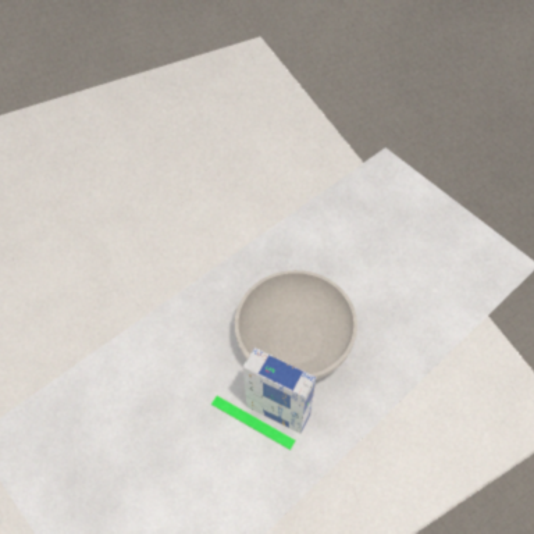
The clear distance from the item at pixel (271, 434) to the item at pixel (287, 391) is 0.6 cm.
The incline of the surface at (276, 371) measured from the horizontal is 0°.
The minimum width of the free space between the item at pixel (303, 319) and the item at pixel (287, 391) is 0.5 cm.
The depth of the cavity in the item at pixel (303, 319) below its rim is 4.3 cm.
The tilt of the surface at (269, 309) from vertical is 54°.
